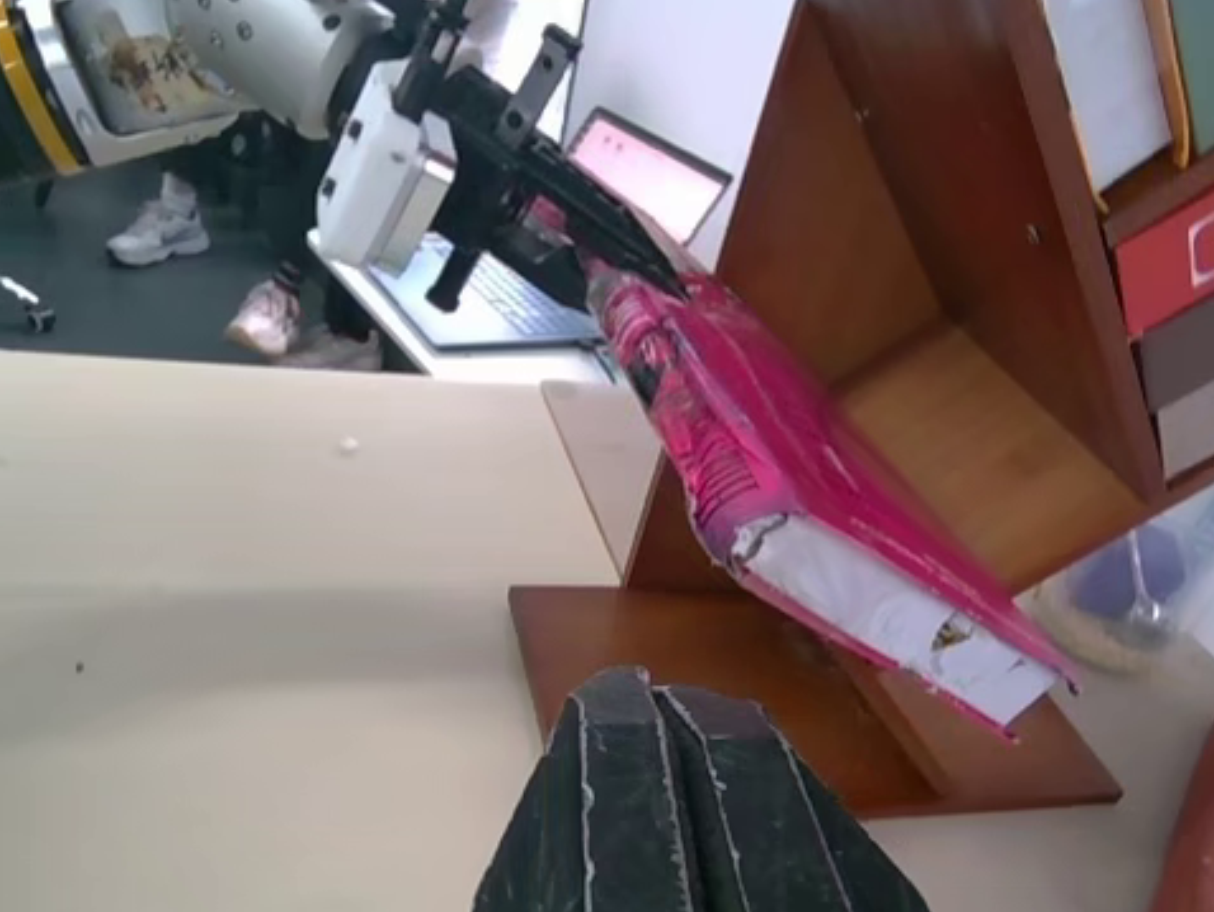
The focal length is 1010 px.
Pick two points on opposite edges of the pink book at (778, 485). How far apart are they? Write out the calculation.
True size ≈ 20.0 cm
Endpoints: (592, 280), (998, 727)
Size in the image = √((998 − 592)² + (727 − 280)²) = 604 px
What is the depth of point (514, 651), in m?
0.509
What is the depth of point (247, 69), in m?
0.330
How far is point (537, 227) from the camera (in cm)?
34.4
